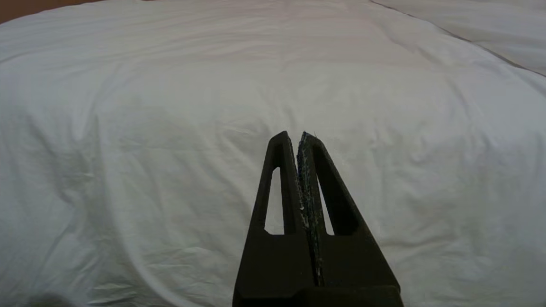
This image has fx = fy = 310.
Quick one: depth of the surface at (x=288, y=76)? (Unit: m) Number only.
0.548
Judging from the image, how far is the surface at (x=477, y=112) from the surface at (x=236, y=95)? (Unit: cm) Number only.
38.3
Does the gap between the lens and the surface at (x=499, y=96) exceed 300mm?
Yes
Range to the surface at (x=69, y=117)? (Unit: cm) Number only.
47.0
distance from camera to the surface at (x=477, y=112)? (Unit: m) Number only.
0.480
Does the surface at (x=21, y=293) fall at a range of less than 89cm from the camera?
Yes
